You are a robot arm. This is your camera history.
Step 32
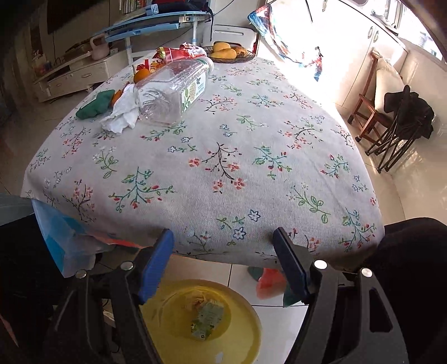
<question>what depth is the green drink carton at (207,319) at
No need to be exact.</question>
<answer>Roughly 0.34 m.</answer>
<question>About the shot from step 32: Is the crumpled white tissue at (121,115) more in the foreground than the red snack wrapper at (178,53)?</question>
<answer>Yes.</answer>
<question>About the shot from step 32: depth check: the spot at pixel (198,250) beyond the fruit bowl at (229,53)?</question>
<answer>No.</answer>
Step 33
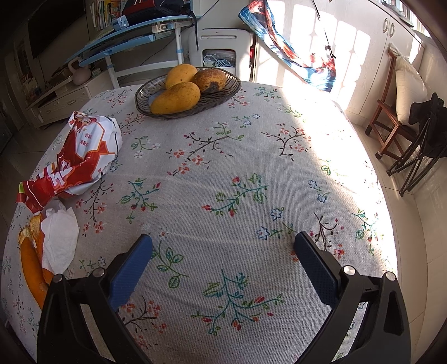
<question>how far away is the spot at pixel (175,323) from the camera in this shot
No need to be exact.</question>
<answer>Roughly 0.08 m.</answer>
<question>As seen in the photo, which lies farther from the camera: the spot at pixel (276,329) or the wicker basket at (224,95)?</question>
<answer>The wicker basket at (224,95).</answer>
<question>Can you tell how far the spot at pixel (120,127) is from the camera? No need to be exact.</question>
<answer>Roughly 0.18 m.</answer>
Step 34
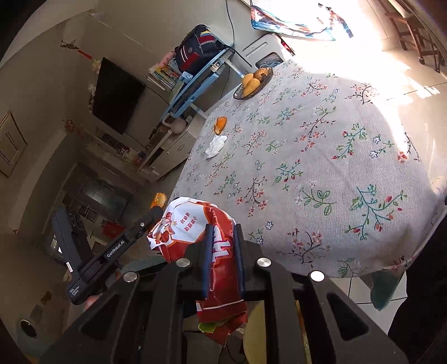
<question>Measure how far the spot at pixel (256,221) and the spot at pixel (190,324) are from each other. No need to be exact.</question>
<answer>Roughly 0.53 m.</answer>
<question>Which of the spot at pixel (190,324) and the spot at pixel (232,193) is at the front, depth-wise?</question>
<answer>The spot at pixel (232,193).</answer>
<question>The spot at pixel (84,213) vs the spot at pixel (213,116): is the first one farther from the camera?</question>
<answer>Yes.</answer>
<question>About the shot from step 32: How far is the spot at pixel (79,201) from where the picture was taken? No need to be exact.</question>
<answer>Roughly 0.12 m.</answer>
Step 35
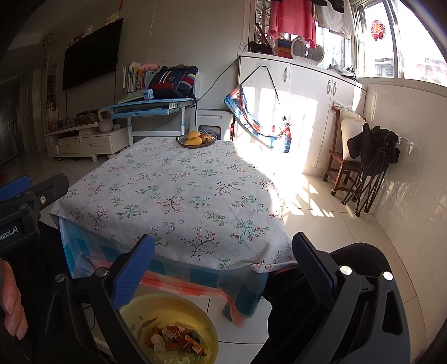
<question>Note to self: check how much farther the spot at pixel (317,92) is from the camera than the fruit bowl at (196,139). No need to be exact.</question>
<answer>Roughly 0.52 m.</answer>
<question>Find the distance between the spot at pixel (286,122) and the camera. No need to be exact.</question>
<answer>Roughly 1.22 m.</answer>
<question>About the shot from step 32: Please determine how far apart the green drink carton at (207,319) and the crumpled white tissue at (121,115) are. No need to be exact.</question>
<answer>Roughly 0.46 m.</answer>
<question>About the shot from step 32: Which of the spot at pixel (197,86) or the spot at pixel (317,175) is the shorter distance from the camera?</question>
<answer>The spot at pixel (317,175).</answer>
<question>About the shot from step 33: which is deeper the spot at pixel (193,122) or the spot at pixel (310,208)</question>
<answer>The spot at pixel (193,122).</answer>
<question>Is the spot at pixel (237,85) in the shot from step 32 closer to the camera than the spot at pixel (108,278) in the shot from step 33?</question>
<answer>No.</answer>
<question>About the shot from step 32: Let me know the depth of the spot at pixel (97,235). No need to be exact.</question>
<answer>Roughly 0.14 m.</answer>
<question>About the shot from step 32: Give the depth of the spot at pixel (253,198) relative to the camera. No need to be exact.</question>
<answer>Roughly 0.13 m.</answer>
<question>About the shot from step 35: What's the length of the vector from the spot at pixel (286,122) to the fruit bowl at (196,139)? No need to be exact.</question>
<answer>Roughly 0.95 m.</answer>
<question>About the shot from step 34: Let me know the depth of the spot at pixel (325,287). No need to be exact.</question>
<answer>Roughly 0.06 m.</answer>
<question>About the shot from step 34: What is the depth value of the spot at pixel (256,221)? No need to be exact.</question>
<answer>Roughly 0.18 m.</answer>
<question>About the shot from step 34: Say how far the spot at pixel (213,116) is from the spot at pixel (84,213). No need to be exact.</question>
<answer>Roughly 4.66 m.</answer>
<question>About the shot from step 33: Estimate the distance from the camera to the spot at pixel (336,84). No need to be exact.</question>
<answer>Roughly 0.71 m.</answer>
